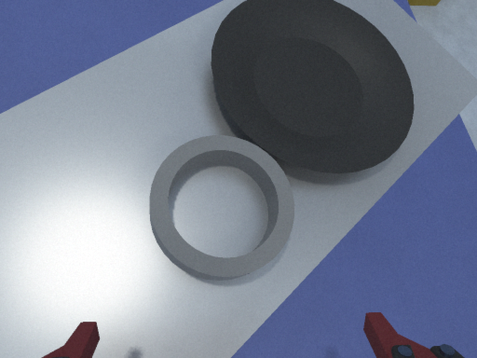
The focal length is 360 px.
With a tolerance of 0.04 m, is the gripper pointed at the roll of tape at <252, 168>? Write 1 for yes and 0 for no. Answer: 1
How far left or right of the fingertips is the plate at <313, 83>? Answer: 0.077 m to the right
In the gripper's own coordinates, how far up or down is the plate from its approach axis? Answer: 0.069 m up
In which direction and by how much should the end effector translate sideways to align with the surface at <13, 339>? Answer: 0.127 m to the left
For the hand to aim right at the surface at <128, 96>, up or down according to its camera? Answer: Up
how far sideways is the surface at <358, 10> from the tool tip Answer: 0.138 m to the right
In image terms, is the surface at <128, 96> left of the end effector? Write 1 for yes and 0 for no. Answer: 1
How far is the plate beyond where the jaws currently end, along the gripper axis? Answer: 0.216 m
